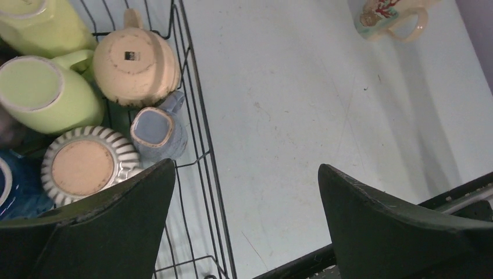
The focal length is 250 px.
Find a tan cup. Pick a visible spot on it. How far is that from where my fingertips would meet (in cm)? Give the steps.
Where the fingertips would meet: pixel (245, 170), depth ≈ 14.9 cm
Tan cup: pixel (136, 66), depth ≈ 28.1 cm
Forward = object depth - fingertip depth = 28.1 - 14.9 = 13.2 cm
Right of the fingertips ≈ -12.4 cm
Down from the fingertips ≈ -10.1 cm
Straight-line distance = sqrt(forward^2 + right^2 + down^2) = sqrt(13.2^2 + (-12.4)^2 + (-10.1)^2) = 20.7 cm
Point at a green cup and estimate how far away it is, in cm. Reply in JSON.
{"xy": [48, 97], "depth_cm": 24.4}
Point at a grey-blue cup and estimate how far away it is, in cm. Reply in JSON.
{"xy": [158, 131], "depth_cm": 27.6}
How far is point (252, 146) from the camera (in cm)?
42.3
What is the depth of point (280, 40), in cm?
47.2
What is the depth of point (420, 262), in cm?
6.3
